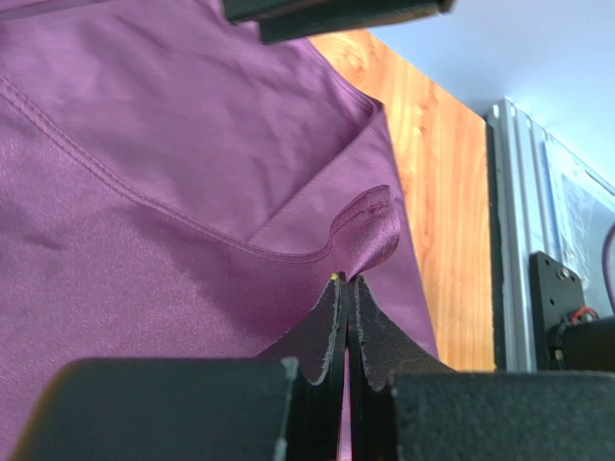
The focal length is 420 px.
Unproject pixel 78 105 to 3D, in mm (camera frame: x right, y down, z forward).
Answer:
(-112, -62, 216)

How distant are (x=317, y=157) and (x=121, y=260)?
14.2cm

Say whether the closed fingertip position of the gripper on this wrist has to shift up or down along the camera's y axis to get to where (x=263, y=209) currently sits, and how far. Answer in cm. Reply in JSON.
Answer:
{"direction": "up", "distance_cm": 3.3}

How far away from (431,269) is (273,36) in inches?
7.56

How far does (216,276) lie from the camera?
0.213 metres

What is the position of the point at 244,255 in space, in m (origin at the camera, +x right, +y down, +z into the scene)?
(-0.033, 0.013, 0.225)

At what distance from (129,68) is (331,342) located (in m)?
0.215

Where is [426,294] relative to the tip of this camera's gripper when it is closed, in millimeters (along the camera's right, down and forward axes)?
(69, 25, 135)

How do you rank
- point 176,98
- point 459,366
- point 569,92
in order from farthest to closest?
point 569,92 → point 459,366 → point 176,98

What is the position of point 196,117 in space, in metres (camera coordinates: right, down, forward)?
(-0.063, -0.065, 0.248)

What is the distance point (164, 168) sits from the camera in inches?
8.84

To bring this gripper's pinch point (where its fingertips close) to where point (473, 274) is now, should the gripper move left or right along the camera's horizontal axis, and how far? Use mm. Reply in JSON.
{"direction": "right", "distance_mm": 117}

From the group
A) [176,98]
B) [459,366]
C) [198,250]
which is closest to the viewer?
[198,250]

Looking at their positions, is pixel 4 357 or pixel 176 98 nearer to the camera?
pixel 4 357

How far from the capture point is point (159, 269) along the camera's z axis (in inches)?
7.94

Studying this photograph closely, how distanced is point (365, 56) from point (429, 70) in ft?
0.387

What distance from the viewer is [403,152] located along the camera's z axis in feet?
1.099

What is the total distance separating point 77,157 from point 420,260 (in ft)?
0.709

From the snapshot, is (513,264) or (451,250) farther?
(513,264)

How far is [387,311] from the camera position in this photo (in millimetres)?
259

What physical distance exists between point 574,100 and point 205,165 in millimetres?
455

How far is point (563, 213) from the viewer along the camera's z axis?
17.00 inches

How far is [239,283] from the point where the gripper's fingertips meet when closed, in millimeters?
84

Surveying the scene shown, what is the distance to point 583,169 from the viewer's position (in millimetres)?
514

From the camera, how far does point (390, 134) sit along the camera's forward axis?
0.337 metres

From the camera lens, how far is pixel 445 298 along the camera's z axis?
0.955ft

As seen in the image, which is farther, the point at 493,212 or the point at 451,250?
the point at 493,212
